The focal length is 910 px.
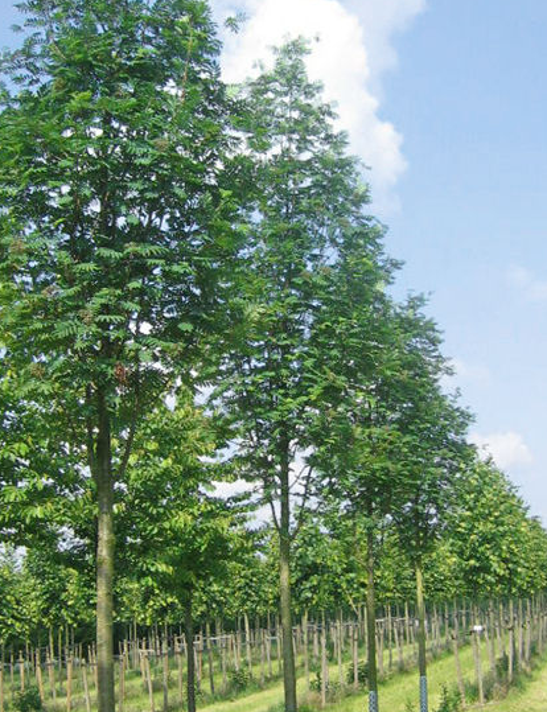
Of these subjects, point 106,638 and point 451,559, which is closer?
point 106,638

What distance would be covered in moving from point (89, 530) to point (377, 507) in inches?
213

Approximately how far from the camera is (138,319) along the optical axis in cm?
829

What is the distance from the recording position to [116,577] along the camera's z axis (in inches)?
772

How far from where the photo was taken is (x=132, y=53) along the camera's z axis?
26.4ft

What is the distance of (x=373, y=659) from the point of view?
663 inches

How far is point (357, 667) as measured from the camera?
107ft

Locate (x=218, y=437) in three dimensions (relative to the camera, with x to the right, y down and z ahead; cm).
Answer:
(-75, 112, 1242)

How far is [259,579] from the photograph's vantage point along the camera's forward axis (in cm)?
3725

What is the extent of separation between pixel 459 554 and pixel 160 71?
24315 millimetres

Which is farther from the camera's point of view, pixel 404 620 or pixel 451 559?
pixel 404 620

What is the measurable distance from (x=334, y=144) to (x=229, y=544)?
9319mm

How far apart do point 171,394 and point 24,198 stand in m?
2.45

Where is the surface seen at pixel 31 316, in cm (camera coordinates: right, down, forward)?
(-215, -35, 797)

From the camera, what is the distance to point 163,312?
8.42 meters

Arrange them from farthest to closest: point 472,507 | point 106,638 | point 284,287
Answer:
1. point 472,507
2. point 284,287
3. point 106,638

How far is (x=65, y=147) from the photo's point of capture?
7.60 m

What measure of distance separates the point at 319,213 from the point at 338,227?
0.36 m

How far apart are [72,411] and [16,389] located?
1.94ft

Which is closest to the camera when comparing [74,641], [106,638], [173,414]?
[106,638]

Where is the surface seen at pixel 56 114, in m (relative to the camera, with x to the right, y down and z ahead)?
(-1.90, -2.11, 7.92)

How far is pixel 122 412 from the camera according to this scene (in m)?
8.92

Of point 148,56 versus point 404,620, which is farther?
point 404,620
